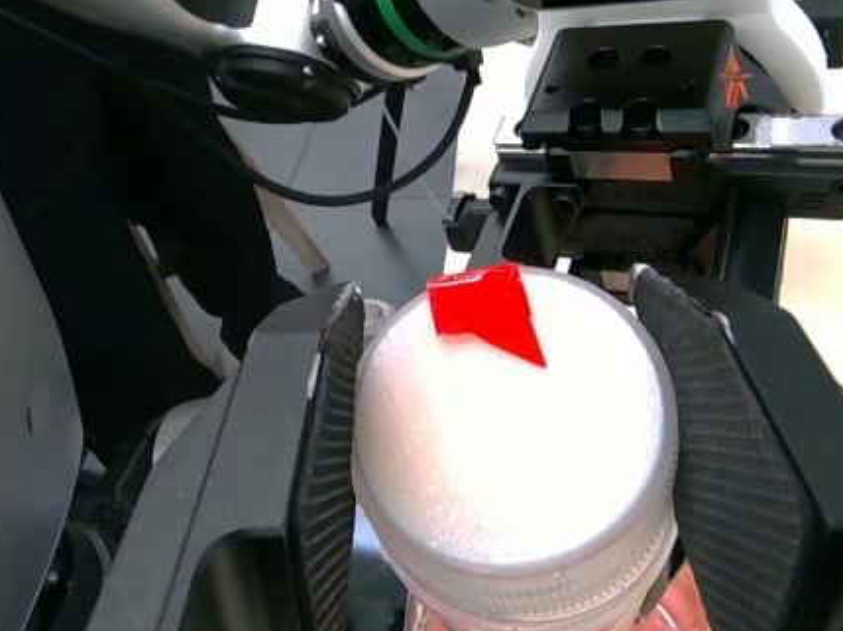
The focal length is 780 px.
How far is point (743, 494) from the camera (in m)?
0.070
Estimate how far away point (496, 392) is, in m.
0.088
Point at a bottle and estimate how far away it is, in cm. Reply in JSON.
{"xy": [511, 476], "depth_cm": 8.2}
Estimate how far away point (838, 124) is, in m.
0.135
